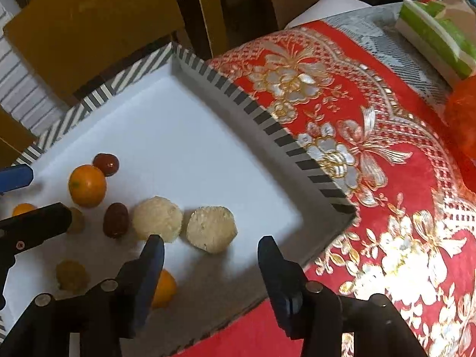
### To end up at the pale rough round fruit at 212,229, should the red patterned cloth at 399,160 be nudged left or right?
Left.

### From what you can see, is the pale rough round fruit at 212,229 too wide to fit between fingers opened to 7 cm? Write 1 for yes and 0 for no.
0

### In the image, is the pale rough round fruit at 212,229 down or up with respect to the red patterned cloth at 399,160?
Down.

